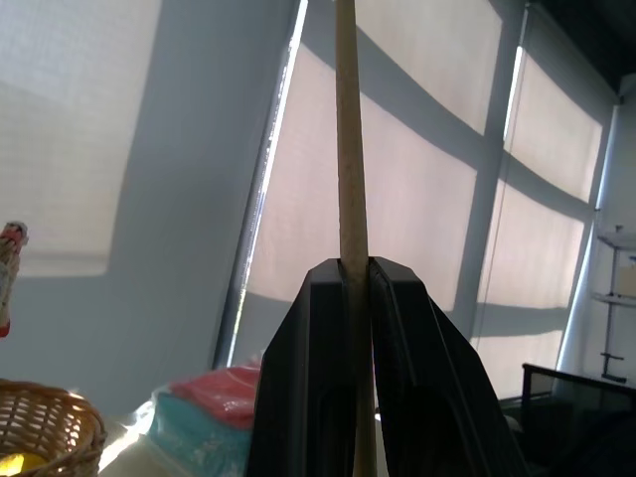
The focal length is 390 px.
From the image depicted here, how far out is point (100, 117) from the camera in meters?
0.724

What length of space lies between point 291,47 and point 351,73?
0.989 meters

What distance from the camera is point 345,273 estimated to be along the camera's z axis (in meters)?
0.093

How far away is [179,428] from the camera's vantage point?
1.473ft

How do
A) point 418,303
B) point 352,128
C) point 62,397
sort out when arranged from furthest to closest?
point 62,397 > point 352,128 > point 418,303

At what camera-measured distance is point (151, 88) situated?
30.63 inches

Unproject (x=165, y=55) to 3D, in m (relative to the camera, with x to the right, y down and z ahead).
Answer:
(-0.307, -0.372, 0.789)

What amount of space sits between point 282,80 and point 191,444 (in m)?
0.838

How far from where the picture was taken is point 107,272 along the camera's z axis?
752mm

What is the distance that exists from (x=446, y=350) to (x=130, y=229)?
2.659 feet

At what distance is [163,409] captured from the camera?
0.474m

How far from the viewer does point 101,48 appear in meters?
0.714

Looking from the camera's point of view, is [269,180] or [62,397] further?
[269,180]

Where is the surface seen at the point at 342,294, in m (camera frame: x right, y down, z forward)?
(0.005, 0.010, 0.075)

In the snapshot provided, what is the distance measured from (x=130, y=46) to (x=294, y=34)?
1.355 ft

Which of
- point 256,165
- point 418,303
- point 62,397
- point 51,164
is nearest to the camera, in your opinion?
point 418,303

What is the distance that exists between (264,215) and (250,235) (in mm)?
64

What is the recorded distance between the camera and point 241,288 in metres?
0.970

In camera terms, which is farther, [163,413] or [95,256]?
[95,256]

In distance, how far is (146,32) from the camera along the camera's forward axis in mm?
761

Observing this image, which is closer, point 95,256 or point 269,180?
point 95,256

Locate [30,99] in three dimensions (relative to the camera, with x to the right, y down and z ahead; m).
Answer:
(-0.480, -0.233, 0.650)

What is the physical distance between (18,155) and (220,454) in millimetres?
588
